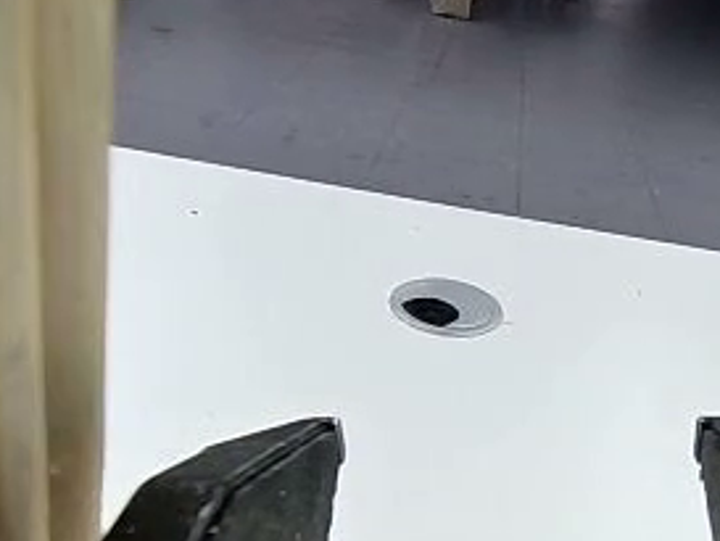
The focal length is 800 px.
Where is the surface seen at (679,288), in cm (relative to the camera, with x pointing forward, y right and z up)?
(44.2, 18.3, -0.8)

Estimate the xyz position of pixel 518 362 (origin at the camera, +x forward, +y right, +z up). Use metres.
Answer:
(0.367, 0.073, -0.042)

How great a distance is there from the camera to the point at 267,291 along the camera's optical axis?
16.20 inches

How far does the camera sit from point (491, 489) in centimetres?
29.1

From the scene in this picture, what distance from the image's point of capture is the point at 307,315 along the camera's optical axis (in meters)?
0.394

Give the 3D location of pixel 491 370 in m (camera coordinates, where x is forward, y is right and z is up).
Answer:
(0.360, 0.059, -0.045)

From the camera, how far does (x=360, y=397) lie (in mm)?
339

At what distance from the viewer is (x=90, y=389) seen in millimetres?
73

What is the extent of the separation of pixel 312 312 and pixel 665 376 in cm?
17.3

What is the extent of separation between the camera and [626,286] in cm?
44.1

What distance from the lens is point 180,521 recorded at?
0.070m

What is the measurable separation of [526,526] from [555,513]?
0.015 metres

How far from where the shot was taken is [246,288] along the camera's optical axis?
16.24 inches

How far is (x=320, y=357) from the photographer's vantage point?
0.364m
